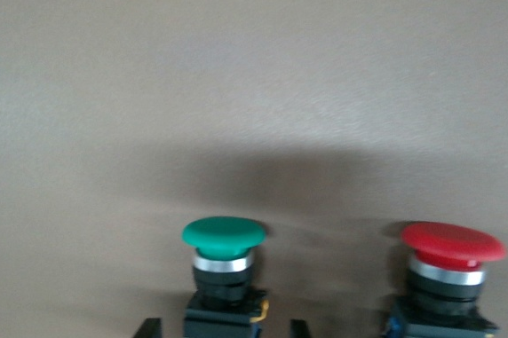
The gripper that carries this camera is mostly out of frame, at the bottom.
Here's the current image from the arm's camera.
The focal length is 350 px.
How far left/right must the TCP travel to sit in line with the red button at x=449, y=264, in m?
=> 0.092 metres to the right
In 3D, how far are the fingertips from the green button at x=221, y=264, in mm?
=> 37 millimetres
